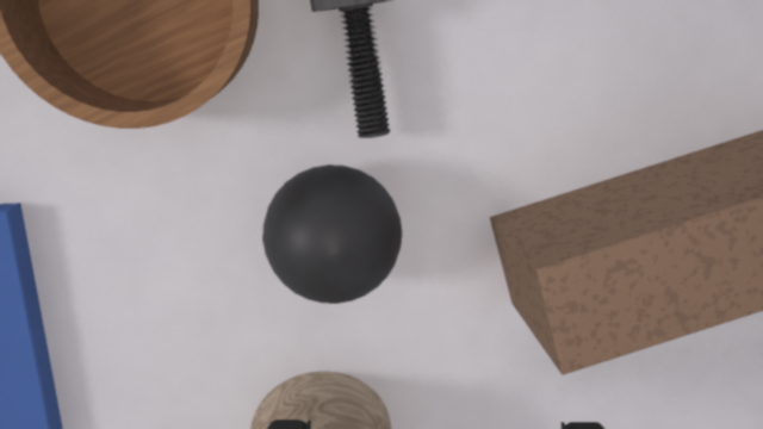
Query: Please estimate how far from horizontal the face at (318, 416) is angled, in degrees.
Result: roughly 90 degrees
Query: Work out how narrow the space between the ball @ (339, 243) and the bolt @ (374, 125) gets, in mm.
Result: roughly 9 millimetres
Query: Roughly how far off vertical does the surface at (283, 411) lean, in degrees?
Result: roughly 0 degrees
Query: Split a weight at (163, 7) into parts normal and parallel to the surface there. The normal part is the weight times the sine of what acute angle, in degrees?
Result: roughly 90 degrees
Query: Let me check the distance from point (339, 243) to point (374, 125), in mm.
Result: roughly 37 millimetres
